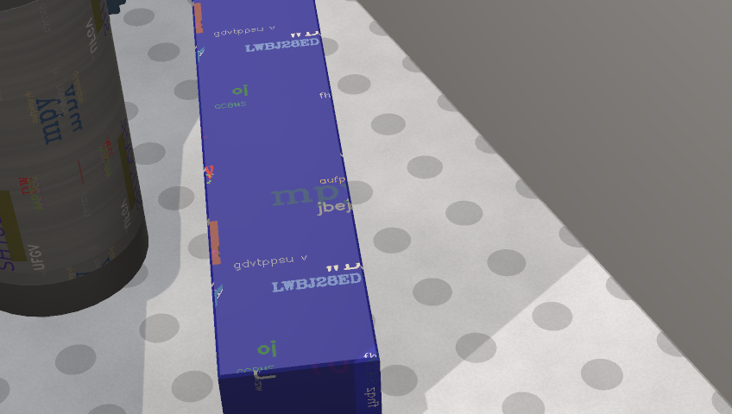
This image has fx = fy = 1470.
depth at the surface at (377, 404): 44 centimeters.
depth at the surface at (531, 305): 49 centimeters.
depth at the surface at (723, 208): 89 centimeters.
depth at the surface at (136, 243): 50 centimeters.
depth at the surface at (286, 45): 54 centimeters.
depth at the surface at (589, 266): 51 centimeters.
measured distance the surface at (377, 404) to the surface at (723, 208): 50 centimeters.
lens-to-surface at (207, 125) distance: 51 centimeters.
